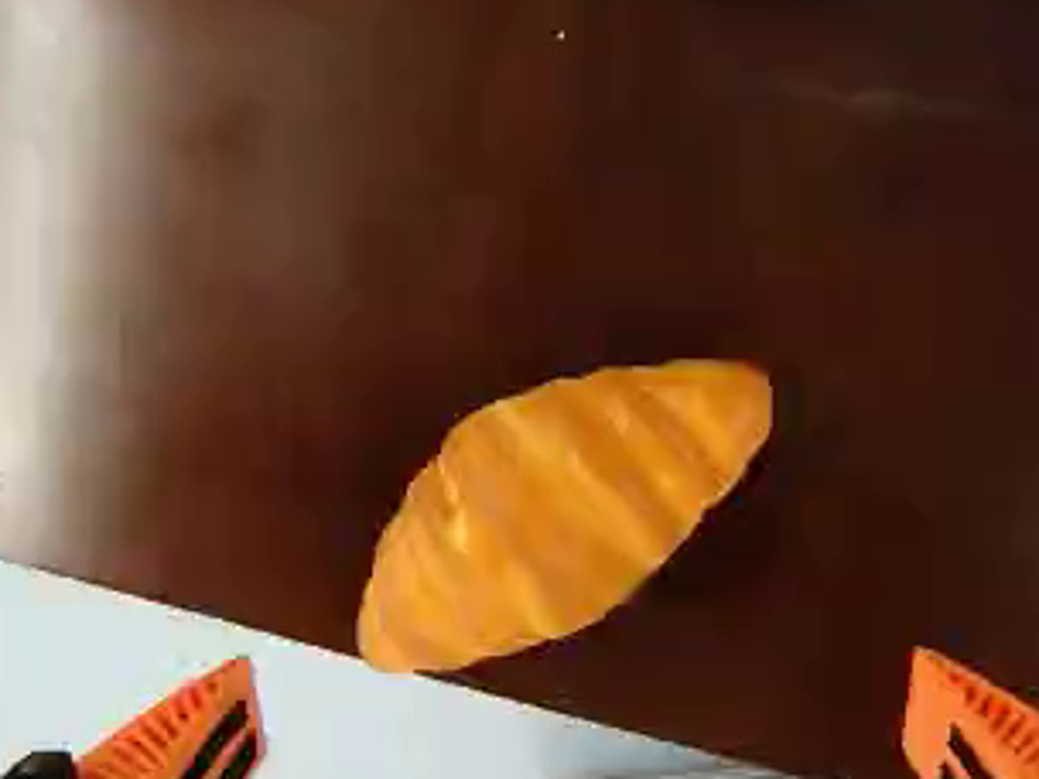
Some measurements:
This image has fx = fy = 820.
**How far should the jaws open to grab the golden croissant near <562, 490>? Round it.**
7 centimetres wide.

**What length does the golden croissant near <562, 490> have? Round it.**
Roughly 12 centimetres at its longest.

